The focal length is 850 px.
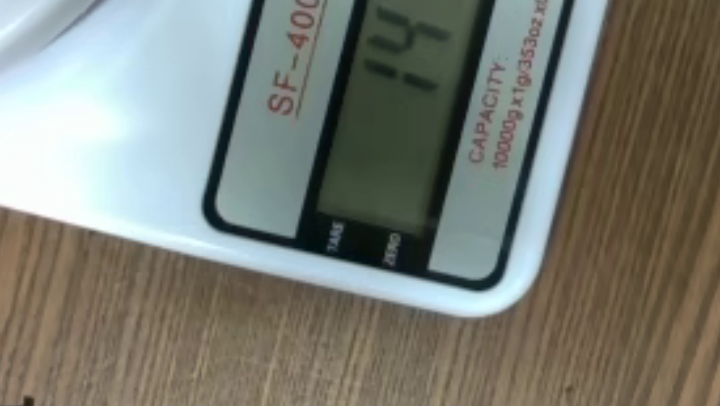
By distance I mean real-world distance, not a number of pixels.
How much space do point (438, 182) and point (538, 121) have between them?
0.84 inches

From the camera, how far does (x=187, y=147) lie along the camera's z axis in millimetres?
155

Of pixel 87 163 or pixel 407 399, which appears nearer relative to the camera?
pixel 87 163

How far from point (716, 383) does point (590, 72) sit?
69 millimetres

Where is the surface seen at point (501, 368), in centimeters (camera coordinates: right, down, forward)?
(2.9, 3.4, 17.4)

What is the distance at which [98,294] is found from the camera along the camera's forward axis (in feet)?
0.60

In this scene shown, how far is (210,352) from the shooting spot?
0.18m

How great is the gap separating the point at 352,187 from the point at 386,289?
0.02 m

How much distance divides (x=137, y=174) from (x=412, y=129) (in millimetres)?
49

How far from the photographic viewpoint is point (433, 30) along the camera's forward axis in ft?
0.50

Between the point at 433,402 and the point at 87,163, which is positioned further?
the point at 433,402

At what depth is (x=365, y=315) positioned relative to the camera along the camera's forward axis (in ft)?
0.58

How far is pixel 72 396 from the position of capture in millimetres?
185

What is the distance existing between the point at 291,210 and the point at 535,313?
0.06 metres

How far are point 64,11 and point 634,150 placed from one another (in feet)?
0.36

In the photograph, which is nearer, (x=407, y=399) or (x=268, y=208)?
(x=268, y=208)

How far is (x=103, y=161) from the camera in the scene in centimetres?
15.6

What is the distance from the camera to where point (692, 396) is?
17.0cm

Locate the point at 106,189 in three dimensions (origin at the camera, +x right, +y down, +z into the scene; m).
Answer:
(-0.044, -0.003, 0.156)

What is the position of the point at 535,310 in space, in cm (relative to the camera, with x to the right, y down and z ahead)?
(3.6, 2.2, 17.2)

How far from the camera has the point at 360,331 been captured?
6.95 inches
